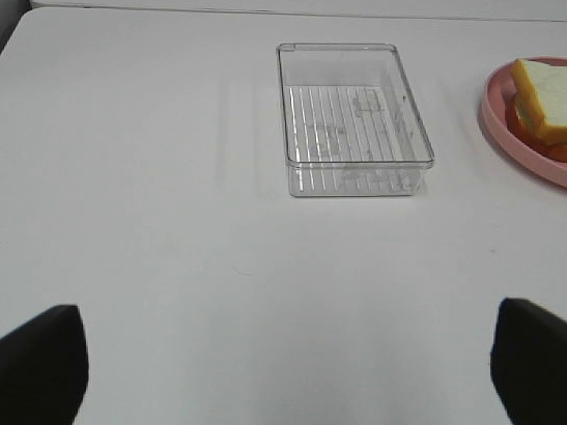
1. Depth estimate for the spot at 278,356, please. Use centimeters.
Measured from the camera, the spot at 278,356 is 37.1 cm away.
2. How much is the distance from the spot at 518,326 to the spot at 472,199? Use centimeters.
The spot at 472,199 lies at a distance from the spot at 518,326 of about 39.5 cm.
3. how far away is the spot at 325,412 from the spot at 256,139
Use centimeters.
The vector from the spot at 256,139 to the spot at 325,412 has a length of 27.7 cm.
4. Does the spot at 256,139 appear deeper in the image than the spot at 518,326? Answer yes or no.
yes
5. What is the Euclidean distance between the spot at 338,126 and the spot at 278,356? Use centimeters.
The spot at 338,126 and the spot at 278,356 sit about 26.5 cm from each other.
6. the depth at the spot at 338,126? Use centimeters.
The scene depth at the spot at 338,126 is 54.0 cm.
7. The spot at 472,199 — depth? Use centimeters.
As far as I can tell, the spot at 472,199 is 48.2 cm from the camera.
